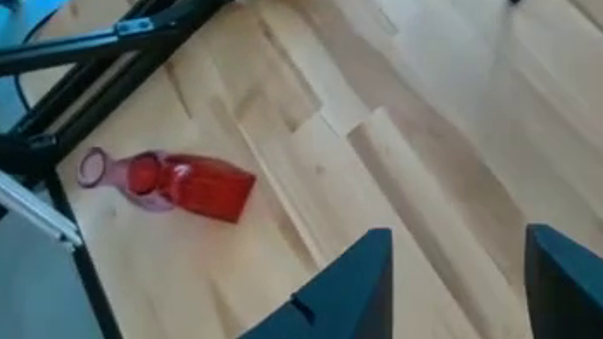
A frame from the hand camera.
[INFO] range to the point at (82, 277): 0.670 meters
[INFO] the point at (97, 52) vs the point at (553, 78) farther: The point at (97, 52)
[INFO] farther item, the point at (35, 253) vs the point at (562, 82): The point at (35, 253)
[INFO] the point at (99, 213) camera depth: 0.674 meters
